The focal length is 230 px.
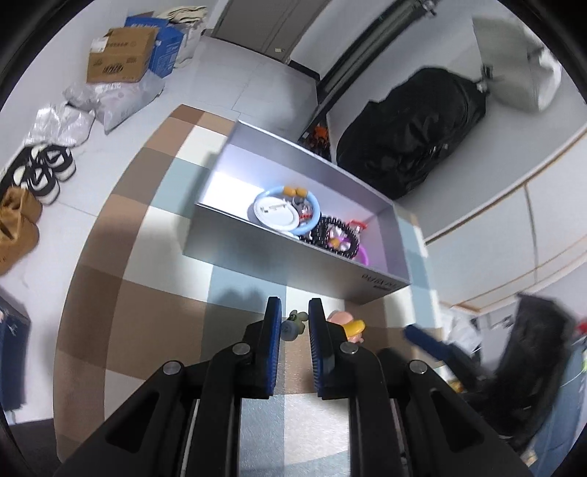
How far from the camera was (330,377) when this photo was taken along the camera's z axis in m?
0.068

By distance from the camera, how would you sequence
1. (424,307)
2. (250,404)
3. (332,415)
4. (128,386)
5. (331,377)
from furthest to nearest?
(424,307) → (332,415) → (250,404) → (128,386) → (331,377)

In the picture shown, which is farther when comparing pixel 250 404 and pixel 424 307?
pixel 424 307

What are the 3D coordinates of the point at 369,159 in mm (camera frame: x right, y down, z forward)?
(186, -221, 495)

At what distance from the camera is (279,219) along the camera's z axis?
192 mm

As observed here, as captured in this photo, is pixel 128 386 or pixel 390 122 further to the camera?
pixel 390 122

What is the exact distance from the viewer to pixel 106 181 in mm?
494

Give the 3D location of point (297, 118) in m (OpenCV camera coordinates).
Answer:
(0.030, -0.793, 1.202)

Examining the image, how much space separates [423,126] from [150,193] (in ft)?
1.626

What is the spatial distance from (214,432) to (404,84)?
678 mm

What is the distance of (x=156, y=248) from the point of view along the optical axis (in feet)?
0.465

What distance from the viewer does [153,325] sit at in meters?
0.120

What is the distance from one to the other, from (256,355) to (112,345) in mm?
104

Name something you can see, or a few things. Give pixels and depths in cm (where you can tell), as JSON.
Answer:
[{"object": "box", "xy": [293, 264], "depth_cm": 15.4}, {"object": "light blue ring", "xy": [315, 217]}, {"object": "black bead bracelet", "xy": [330, 235]}, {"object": "white disc", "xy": [275, 212], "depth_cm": 19.4}]

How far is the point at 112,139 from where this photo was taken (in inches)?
21.43

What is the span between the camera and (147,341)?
0.370 feet

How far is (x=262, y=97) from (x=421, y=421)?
1478mm

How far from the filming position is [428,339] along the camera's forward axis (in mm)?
181
